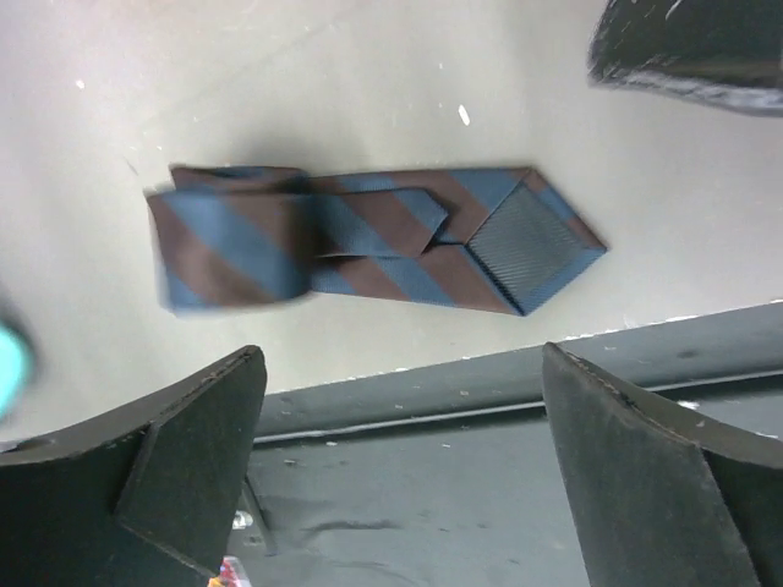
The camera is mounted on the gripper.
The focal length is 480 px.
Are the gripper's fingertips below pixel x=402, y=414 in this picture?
no
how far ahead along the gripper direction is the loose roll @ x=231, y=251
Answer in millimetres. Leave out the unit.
69
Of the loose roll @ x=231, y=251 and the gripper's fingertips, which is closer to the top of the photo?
the loose roll @ x=231, y=251
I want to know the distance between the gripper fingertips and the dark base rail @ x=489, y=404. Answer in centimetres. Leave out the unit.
13.7
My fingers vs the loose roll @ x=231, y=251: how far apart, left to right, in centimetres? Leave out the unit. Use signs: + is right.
-7.6
